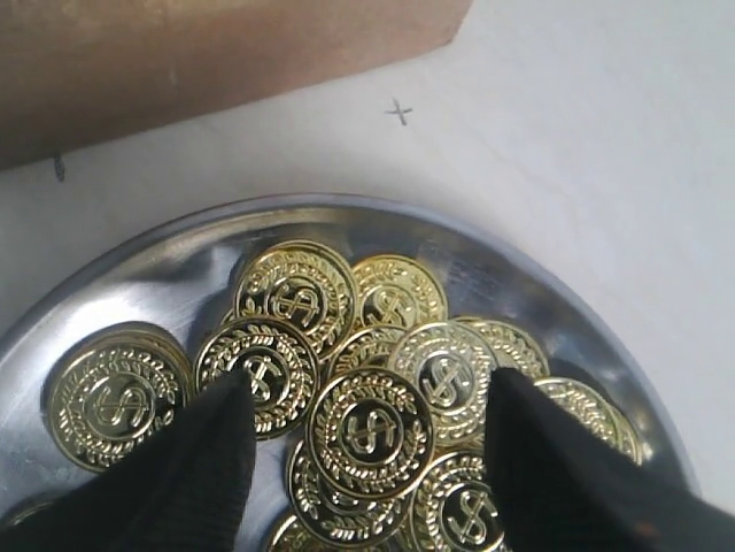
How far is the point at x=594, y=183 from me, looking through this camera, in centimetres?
20.7
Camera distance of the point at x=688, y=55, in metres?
0.226
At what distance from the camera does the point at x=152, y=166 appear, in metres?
0.180
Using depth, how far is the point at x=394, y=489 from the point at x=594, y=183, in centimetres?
12.9
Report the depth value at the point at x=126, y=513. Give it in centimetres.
6.8
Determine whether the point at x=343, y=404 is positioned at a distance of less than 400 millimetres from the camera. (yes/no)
Yes.
